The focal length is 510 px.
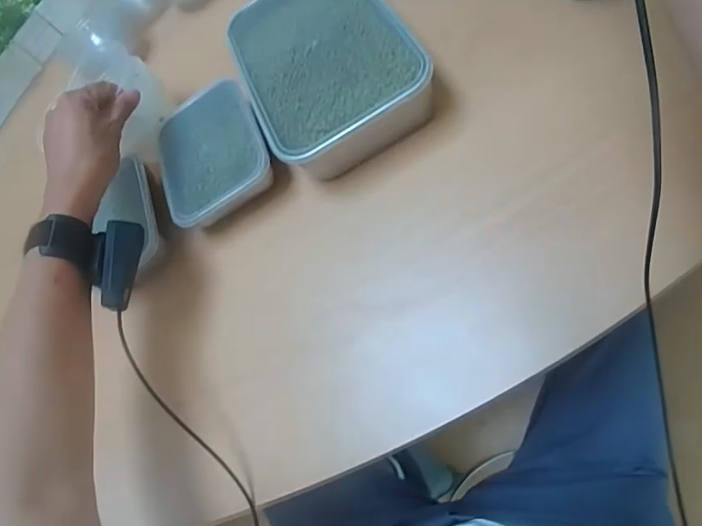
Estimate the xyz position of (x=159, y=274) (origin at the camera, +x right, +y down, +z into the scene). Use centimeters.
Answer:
(-18.8, 1.4, 47.2)

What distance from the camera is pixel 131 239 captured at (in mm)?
370

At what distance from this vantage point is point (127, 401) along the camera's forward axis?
1.395 feet

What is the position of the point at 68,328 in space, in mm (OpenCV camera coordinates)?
(-203, 51, 323)

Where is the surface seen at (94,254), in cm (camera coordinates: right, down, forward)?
(-19.8, -0.3, 35.6)

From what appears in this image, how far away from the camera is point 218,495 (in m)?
0.388

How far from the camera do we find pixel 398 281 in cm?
38.6

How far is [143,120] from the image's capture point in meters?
0.464

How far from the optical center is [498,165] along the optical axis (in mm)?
392

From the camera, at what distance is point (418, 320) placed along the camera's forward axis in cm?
36.9

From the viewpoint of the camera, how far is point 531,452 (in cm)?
54.9

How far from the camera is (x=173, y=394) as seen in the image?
0.423m
